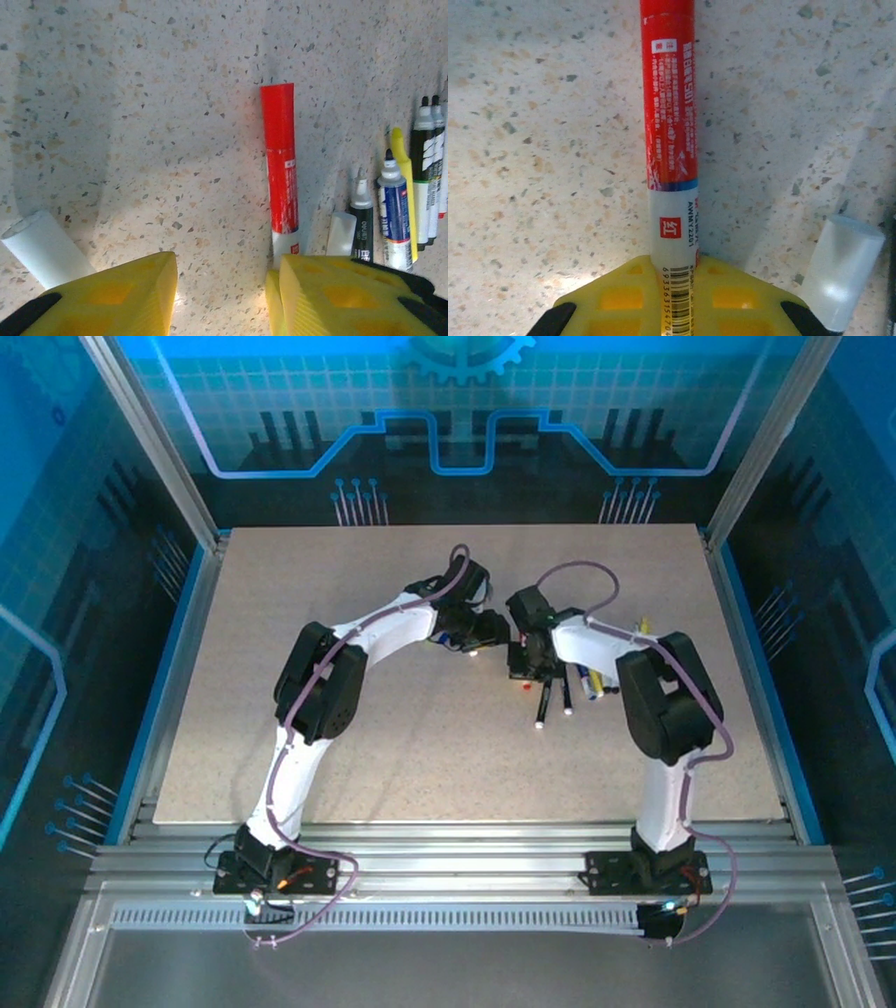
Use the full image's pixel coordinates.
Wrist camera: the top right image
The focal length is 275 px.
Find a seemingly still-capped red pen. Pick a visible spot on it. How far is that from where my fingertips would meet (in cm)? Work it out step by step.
Where the fingertips would meet: at (677, 272), depth: about 9.3 cm
Seemingly still-capped red pen: at (670, 104), depth: about 7.1 cm
Ahead = object depth - fingertip depth = 7.1 - 9.3 = -2.2 cm
Right of the fingertips: about -0.2 cm
Down from the fingertips: about -5.2 cm
Total distance = sqrt(ahead^2 + right^2 + down^2) = sqrt((-2.2)^2 + (-0.2)^2 + (-5.2)^2) = 5.6 cm
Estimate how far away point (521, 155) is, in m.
0.10
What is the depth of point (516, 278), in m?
0.10
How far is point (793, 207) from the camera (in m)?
0.09
